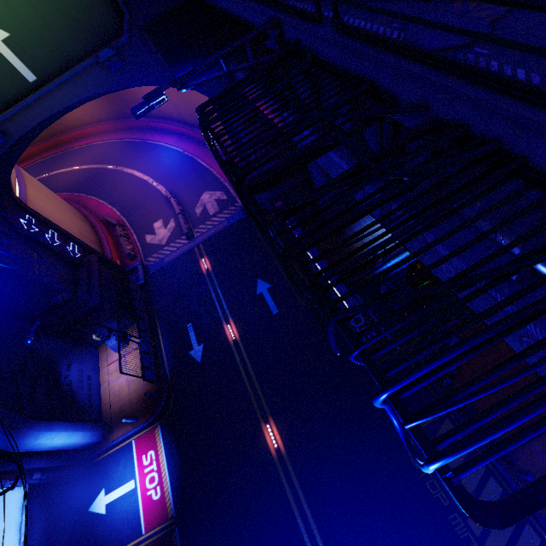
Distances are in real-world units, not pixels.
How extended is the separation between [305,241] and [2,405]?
17.0 meters

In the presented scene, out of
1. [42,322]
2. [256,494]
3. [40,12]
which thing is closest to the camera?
[40,12]

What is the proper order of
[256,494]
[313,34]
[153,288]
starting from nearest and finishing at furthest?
[313,34] < [256,494] < [153,288]

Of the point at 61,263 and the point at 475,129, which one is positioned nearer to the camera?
the point at 475,129

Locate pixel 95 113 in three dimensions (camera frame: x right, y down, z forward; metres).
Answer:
(-24.13, -21.58, 37.03)

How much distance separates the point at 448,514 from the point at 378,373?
13.3 metres

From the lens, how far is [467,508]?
1.55m

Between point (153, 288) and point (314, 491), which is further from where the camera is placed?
point (153, 288)

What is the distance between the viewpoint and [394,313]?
2217 millimetres

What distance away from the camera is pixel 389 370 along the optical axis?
2031 millimetres

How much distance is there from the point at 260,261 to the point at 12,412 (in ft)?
48.5

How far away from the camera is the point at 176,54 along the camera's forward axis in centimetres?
710

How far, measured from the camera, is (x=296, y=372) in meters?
14.7

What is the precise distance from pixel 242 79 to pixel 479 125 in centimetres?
411

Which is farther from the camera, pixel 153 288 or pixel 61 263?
pixel 153 288

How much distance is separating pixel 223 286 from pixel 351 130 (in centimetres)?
1655

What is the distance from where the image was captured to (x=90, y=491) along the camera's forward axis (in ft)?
49.7

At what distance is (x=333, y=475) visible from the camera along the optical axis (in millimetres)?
12086

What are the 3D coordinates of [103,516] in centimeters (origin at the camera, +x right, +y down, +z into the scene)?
(-888, 1278, 1432)

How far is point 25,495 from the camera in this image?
883 centimetres

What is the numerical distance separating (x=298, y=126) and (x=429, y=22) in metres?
1.64

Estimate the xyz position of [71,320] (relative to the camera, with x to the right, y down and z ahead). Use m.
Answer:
(-12.28, 2.88, 16.61)

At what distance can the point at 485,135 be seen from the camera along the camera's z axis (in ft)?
8.68
